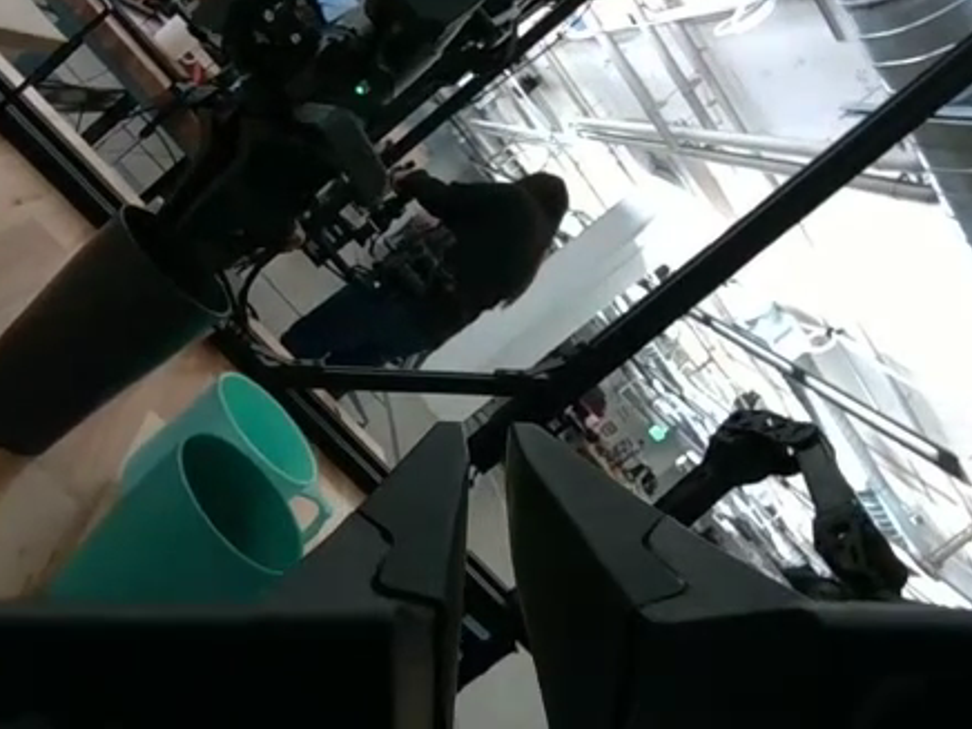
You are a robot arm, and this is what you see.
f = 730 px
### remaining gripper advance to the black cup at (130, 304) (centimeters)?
The black cup at (130, 304): 24.2 centimeters.

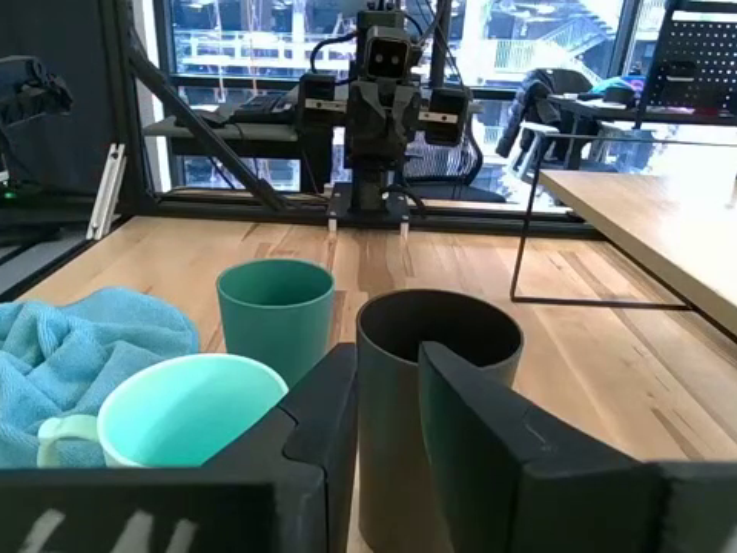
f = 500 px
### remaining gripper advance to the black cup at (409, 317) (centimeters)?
The black cup at (409, 317): 14.6 centimeters.

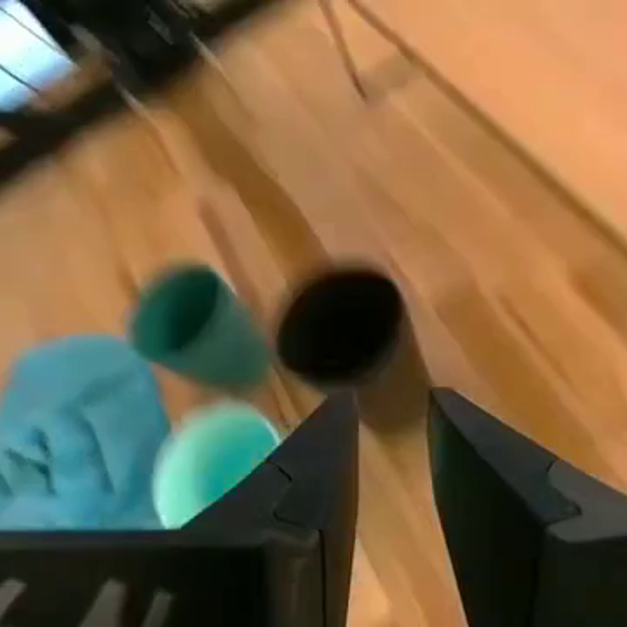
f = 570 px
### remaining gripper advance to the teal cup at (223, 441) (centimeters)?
The teal cup at (223, 441): 22.3 centimeters.

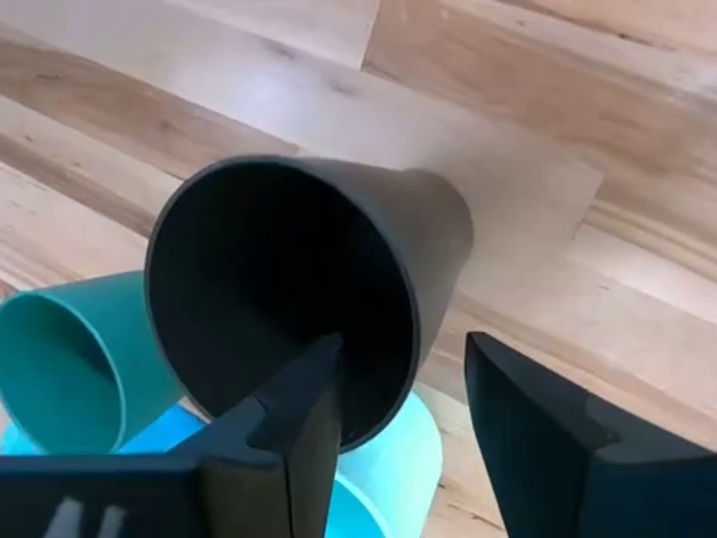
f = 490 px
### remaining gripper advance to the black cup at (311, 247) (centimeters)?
The black cup at (311, 247): 9.8 centimeters.

